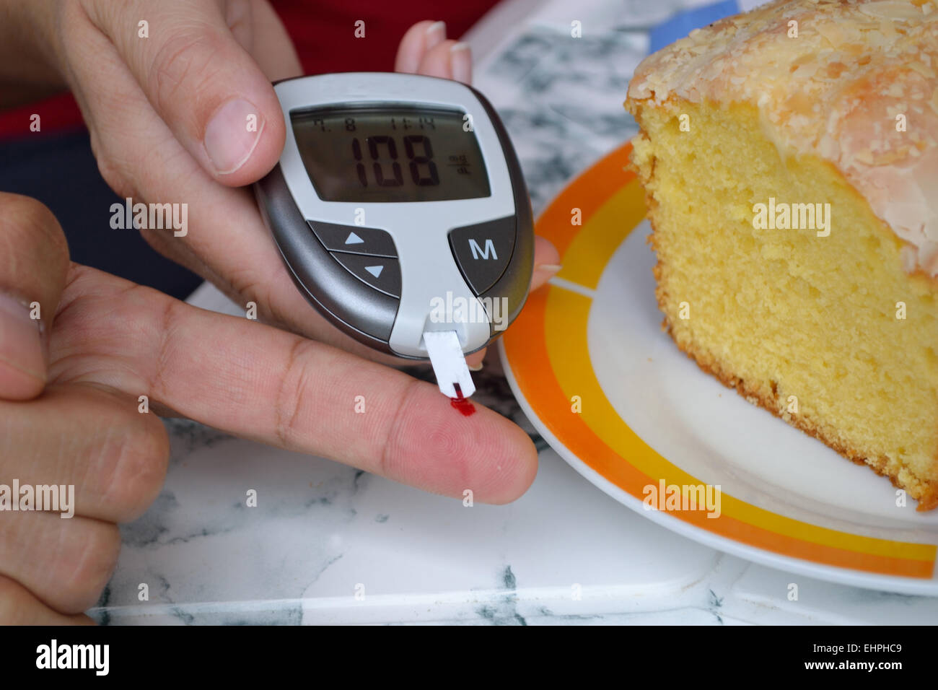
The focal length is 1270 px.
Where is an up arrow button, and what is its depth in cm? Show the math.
Location: (353, 239)
Edge pixels: (309, 226), (396, 250)
Size in the image = sqrt((396 - 309)^2 + (250 - 226)^2) = 90 px
Physical size ≈ 2.0 cm
Depth = focal length * physical size / size in the image = 1270 * 2.0 / 90 = 28.2 cm
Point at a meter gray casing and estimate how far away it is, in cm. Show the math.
Location: (403, 224)
Edge pixels: (274, 86), (502, 328)
Size in the image = sqrt((502 - 274)^2 + (328 - 86)^2) = 332 px
Physical size ≈ 7.6 cm
Depth = focal length * physical size / size in the image = 1270 * 7.6 / 332 = 29.1 cm
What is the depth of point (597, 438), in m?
0.290
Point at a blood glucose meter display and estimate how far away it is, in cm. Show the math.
Location: (389, 154)
Edge pixels: (297, 144), (483, 163)
Size in the image = sqrt((483 - 297)^2 + (163 - 144)^2) = 187 px
Physical size ≈ 4.5 cm
Depth = focal length * physical size / size in the image = 1270 * 4.5 / 187 = 30.6 cm
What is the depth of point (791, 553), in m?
0.257
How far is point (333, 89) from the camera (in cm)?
31.5
